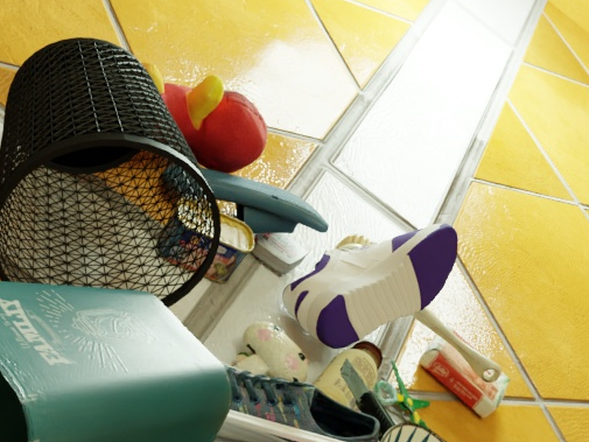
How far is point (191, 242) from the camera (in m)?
1.200
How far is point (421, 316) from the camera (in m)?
1.317
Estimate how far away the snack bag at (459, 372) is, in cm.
137.5
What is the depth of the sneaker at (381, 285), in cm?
129.4
